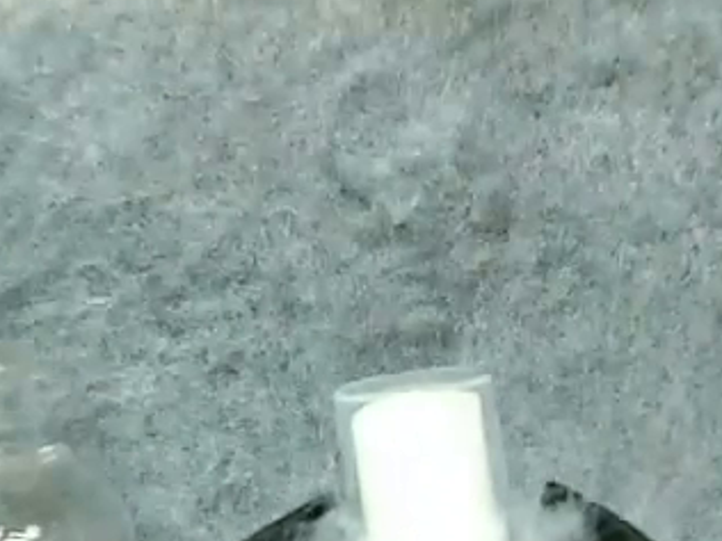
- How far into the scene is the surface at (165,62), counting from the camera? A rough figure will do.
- 7 in
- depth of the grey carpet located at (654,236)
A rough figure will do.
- 7 in
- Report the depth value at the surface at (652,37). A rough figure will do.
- 7 in
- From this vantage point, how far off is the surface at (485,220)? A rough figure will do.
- 7 in
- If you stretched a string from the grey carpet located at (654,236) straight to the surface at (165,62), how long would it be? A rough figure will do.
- 3 in
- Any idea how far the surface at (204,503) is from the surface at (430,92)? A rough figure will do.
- 3 in
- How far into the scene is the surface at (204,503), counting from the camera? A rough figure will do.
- 7 in
